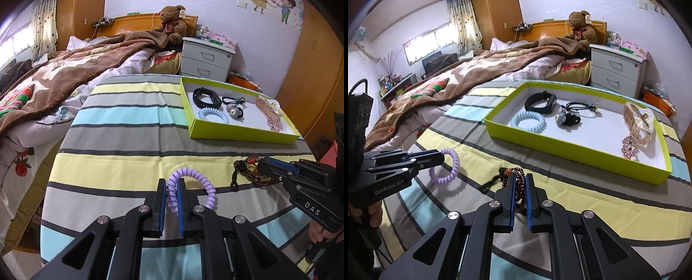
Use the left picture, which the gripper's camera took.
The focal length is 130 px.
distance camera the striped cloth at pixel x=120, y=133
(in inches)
About 7.0 inches
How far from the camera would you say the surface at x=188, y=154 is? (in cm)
About 16.7 centimeters
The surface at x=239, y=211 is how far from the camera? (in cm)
About 12.3 centimeters
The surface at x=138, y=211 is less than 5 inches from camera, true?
Yes
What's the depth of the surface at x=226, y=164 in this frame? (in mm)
About 165 millimeters
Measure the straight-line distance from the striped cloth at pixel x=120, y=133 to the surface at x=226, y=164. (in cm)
About 15.0 centimeters
